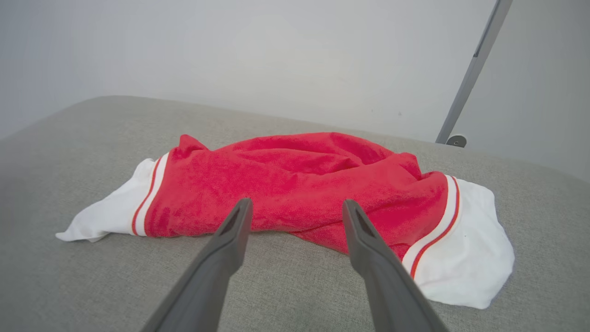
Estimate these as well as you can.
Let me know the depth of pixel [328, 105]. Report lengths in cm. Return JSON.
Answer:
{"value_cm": 60.8}
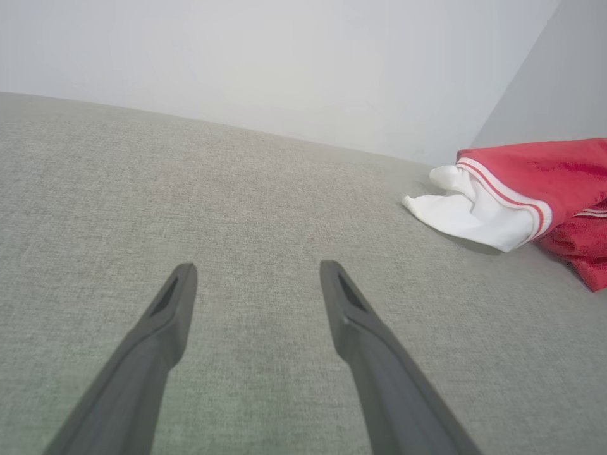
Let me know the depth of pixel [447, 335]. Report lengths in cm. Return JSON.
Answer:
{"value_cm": 20.7}
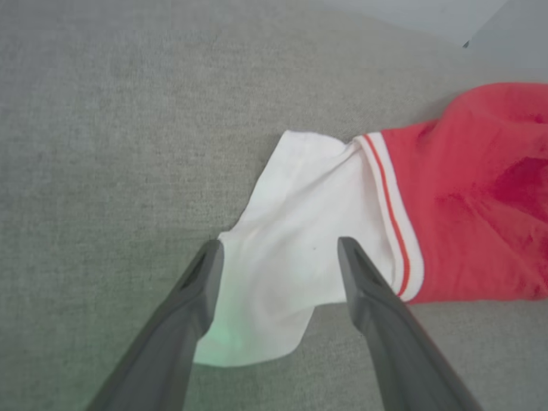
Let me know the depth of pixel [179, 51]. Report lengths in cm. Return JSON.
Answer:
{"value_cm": 18.4}
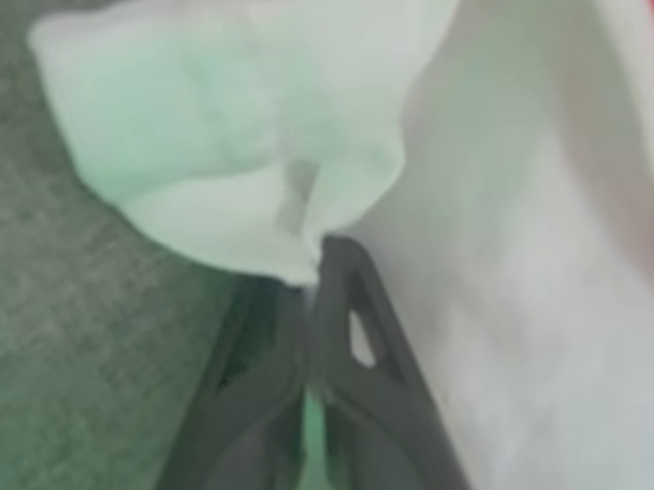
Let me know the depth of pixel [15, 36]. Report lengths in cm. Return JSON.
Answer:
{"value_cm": 7.6}
